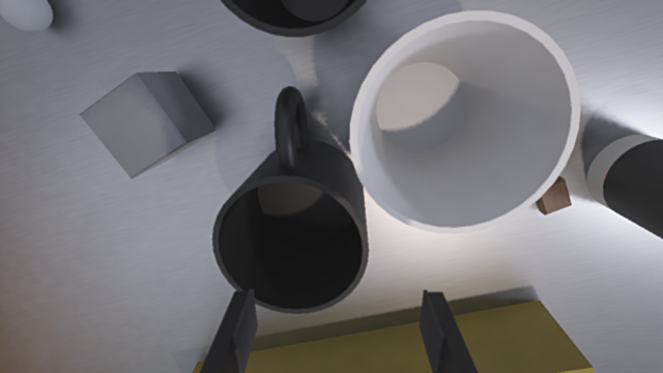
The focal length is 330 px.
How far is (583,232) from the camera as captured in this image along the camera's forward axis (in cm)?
22.9

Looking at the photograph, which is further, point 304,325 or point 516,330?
point 304,325

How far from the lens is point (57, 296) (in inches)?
10.98

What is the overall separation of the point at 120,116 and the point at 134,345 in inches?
8.81

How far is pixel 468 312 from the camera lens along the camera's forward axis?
0.258 m

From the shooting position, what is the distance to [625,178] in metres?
0.185

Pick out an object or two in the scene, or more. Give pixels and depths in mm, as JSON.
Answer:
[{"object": "mug", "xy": [295, 221], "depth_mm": 235}, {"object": "cup", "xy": [464, 121], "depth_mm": 201}, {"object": "block", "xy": [147, 120], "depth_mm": 176}]

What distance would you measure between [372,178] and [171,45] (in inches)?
6.15

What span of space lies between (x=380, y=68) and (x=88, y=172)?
228 mm

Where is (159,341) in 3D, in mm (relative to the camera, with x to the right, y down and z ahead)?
(-153, 137, 289)

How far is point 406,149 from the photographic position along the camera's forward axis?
212 millimetres

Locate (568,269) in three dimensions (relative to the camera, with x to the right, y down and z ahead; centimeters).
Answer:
(17.4, 6.1, 24.0)

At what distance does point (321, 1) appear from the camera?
18.6cm

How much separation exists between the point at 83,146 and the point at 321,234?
0.587 ft

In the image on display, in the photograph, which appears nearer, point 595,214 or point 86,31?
point 86,31

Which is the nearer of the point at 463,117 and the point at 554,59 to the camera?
the point at 554,59

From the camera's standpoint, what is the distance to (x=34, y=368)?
311mm

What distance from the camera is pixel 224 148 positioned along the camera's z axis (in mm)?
224
